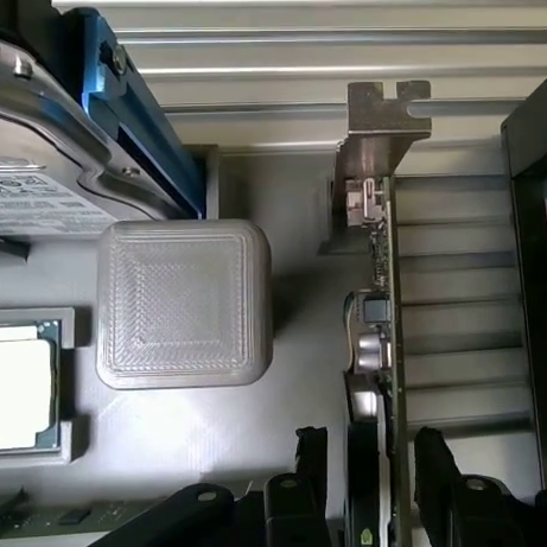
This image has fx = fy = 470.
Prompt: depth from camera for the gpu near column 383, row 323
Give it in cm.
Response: 14.3

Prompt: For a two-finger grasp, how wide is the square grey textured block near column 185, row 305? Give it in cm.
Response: 2.9

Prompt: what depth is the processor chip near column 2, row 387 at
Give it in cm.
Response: 18.9

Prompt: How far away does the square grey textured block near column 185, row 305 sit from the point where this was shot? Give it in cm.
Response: 7.6

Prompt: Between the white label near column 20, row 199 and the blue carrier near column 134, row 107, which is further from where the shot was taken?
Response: white label

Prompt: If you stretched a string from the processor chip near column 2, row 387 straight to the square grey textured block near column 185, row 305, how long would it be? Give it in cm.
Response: 16.5

